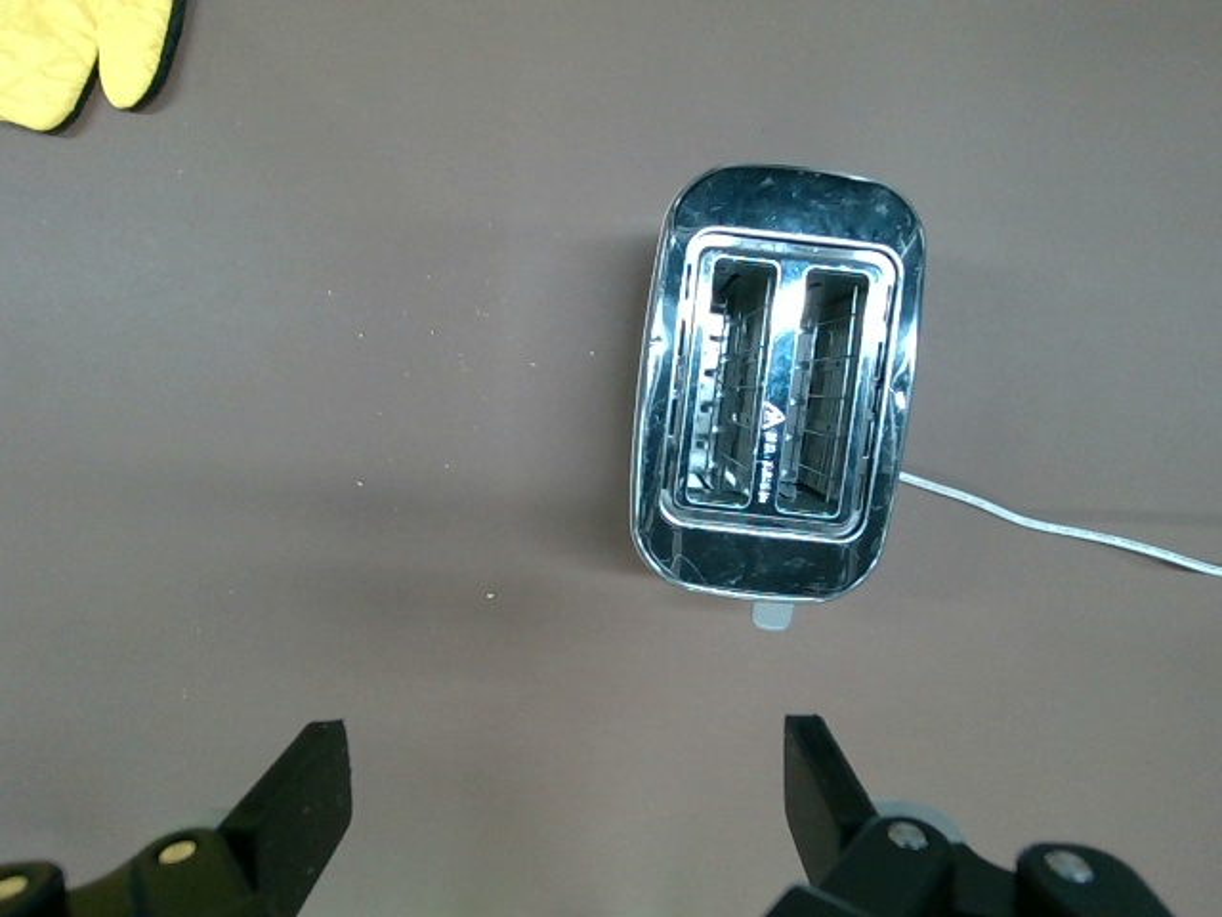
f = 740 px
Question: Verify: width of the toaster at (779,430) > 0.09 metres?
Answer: yes

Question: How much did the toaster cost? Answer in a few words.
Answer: Can't tell from the photo

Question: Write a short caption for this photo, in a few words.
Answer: Shiny toaster on a plain surface

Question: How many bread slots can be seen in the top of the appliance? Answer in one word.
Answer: Two

